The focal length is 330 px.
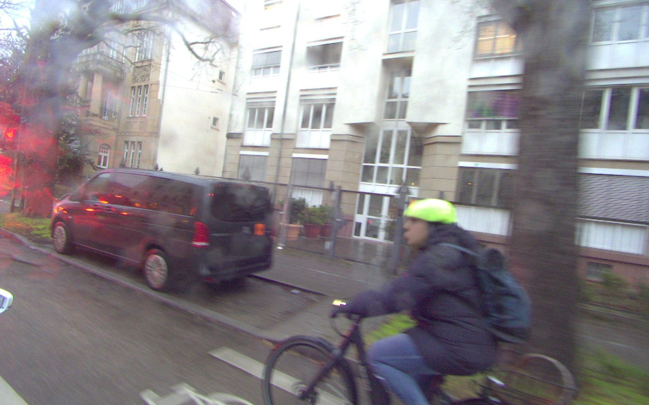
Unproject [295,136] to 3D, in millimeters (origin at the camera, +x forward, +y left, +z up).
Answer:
(17440, 1576, 3784)

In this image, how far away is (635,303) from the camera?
755 centimetres

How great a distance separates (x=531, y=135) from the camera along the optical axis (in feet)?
11.0

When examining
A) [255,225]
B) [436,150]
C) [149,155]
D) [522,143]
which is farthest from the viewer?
[149,155]

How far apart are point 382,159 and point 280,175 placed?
212 inches

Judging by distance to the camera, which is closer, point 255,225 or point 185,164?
point 255,225

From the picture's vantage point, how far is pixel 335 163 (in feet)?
53.0

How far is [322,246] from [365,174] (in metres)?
6.90

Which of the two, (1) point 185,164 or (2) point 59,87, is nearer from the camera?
(2) point 59,87

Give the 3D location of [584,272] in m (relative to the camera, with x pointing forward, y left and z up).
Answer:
(3.26, -2.53, -0.57)

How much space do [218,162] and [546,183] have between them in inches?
1104

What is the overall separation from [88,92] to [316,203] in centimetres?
2457

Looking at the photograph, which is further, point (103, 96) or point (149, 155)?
point (103, 96)

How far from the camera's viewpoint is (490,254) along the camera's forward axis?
1.70 m

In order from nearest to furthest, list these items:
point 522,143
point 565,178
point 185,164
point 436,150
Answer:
point 565,178 < point 522,143 < point 436,150 < point 185,164

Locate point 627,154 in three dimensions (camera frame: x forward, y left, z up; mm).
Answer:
(11059, -10001, 1830)

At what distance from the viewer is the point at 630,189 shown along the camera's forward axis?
35.6 ft

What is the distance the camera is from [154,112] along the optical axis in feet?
77.3

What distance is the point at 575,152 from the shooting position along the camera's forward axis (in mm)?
3149

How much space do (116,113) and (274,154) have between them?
632 inches

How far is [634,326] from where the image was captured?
6.16 metres

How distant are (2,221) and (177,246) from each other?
7.12 metres

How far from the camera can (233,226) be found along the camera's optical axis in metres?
5.35
